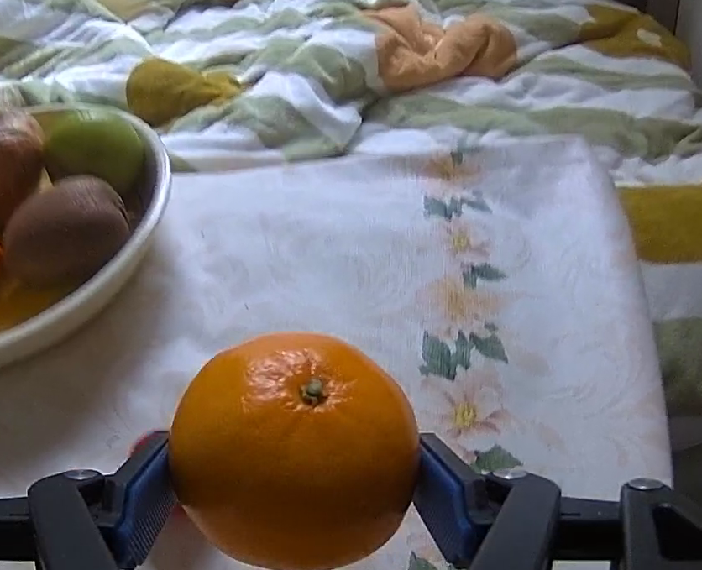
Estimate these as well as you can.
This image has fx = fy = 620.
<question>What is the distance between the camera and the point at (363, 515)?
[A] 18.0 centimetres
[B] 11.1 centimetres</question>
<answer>[B]</answer>
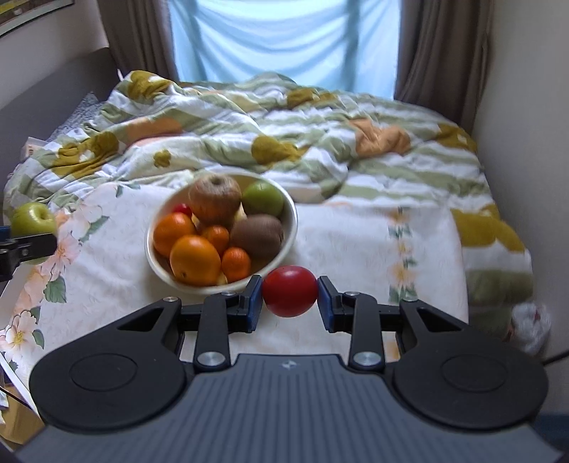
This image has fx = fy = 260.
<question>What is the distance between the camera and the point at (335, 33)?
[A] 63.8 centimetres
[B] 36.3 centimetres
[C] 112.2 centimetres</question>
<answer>[C]</answer>
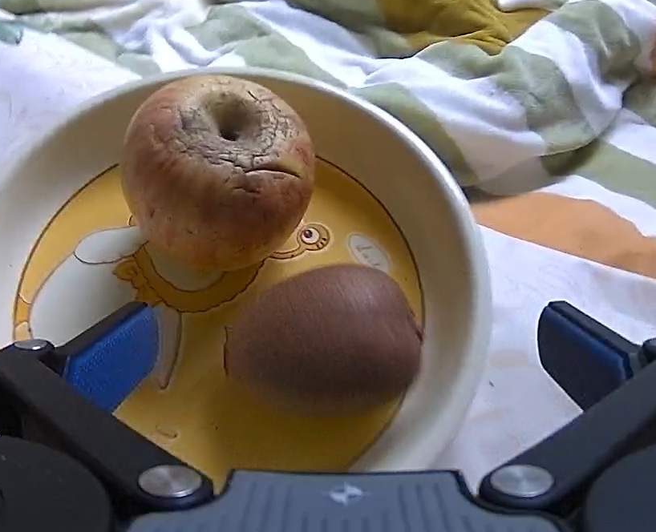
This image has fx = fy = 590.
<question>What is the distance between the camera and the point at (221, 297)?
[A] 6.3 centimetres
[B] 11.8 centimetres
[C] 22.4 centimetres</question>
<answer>[C]</answer>
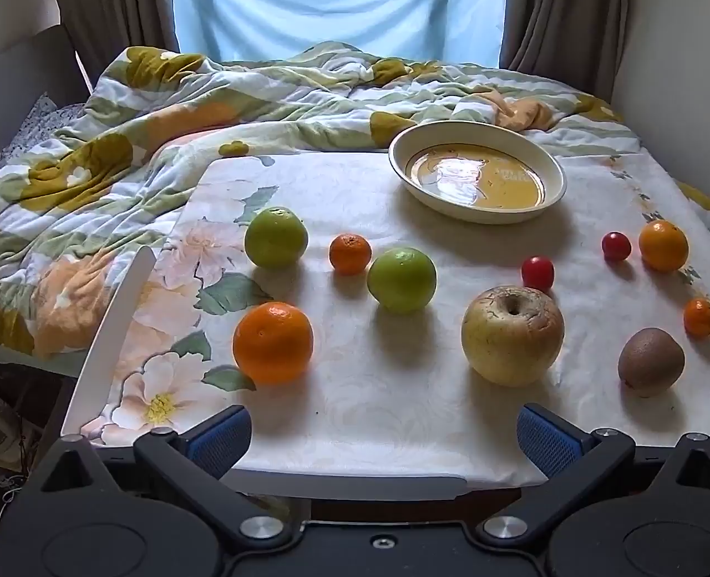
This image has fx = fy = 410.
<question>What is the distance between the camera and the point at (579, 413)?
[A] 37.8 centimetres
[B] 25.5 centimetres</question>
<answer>[B]</answer>
